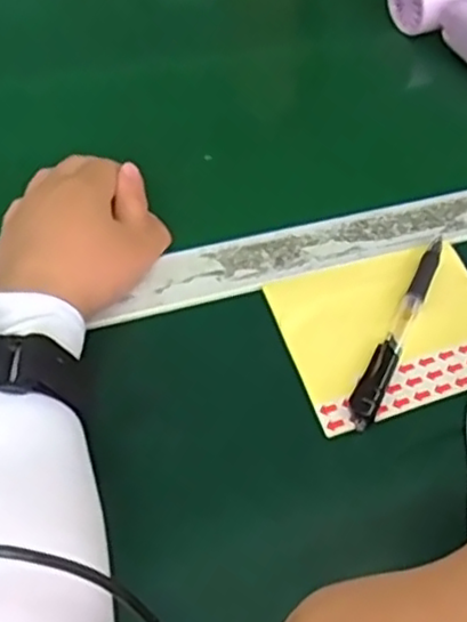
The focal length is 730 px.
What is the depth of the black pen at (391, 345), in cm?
40.1
